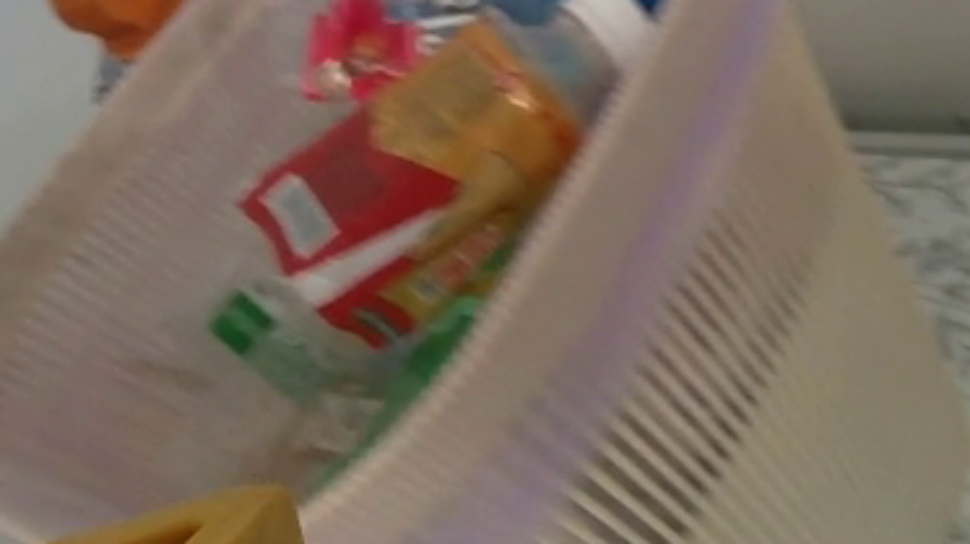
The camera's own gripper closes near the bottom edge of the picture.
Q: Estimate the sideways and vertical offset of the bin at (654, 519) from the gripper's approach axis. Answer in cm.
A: right: 0.2 cm; down: 11.4 cm
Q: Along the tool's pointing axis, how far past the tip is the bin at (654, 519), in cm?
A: approximately 11.5 cm
